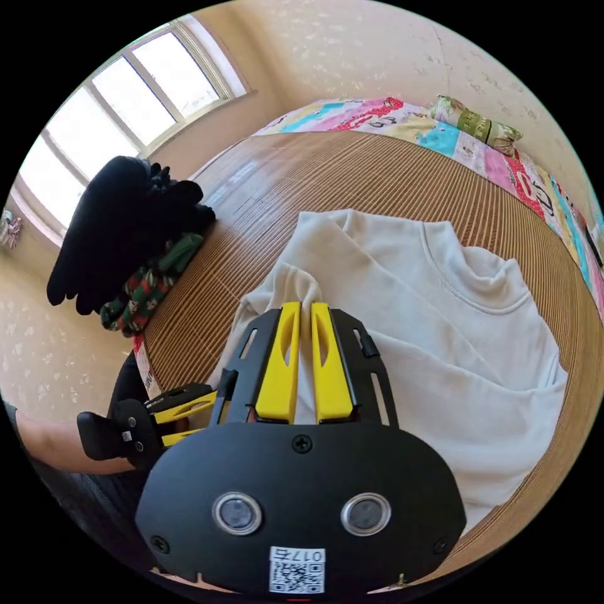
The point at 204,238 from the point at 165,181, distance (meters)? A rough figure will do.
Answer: 0.21 m
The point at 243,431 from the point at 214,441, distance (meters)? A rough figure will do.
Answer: 0.01 m
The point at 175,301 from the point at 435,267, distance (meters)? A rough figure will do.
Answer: 0.49 m
